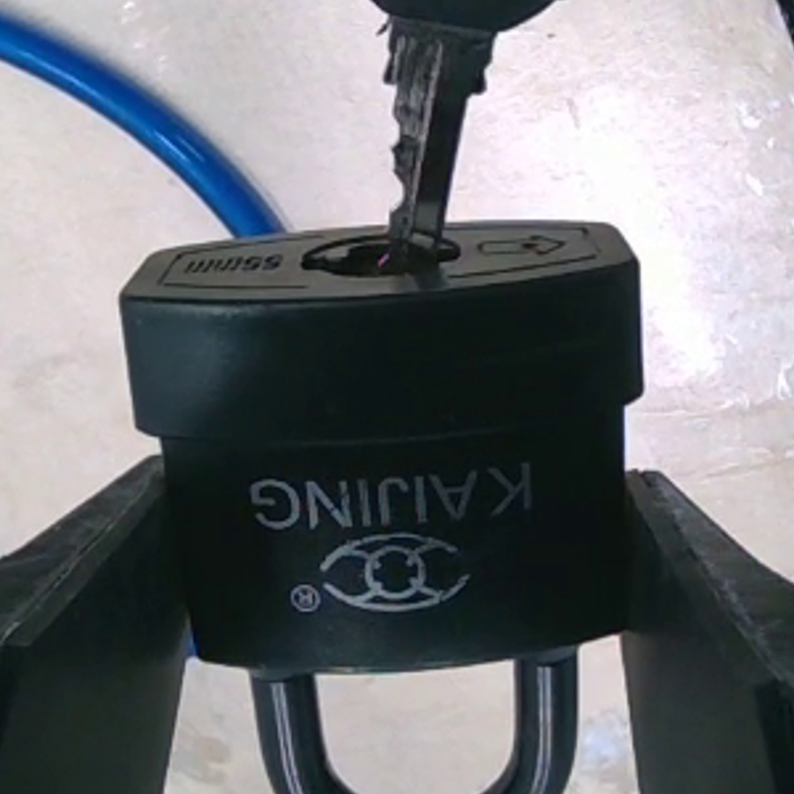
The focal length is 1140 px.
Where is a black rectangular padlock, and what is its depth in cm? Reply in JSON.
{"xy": [379, 408], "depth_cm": 11.7}
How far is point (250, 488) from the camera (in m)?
0.123
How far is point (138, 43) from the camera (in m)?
0.335
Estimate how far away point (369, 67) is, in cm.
33.1
